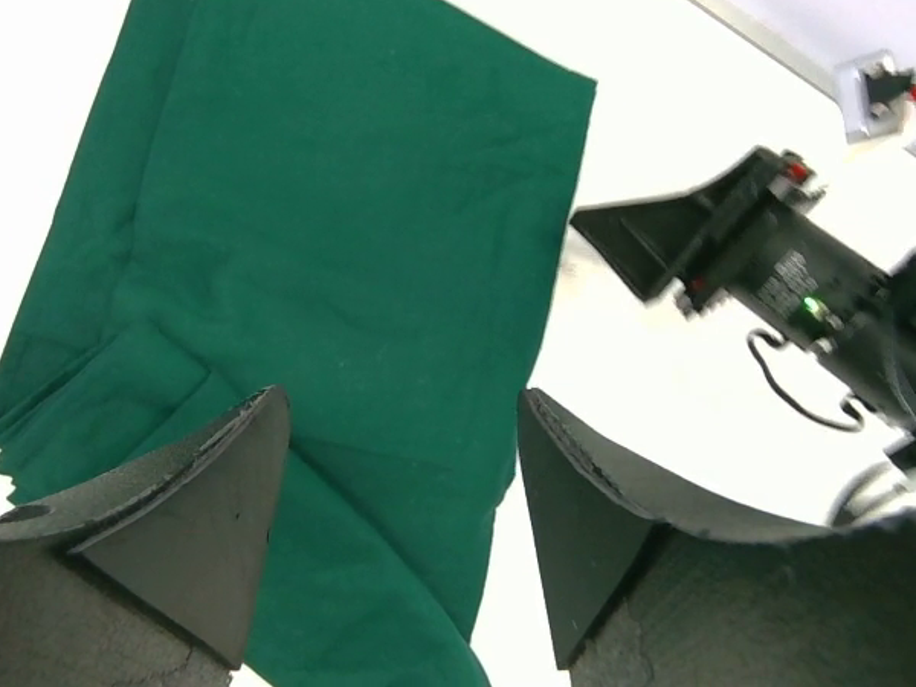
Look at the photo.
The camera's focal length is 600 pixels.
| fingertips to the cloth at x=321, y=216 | 26.0 centimetres |
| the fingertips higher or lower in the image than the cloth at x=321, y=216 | lower |
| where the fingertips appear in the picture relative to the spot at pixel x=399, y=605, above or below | above |
